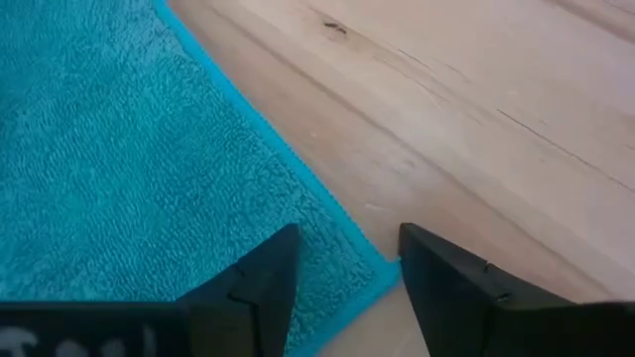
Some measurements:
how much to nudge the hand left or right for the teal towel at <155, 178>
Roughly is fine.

From here, 7 centimeters left.

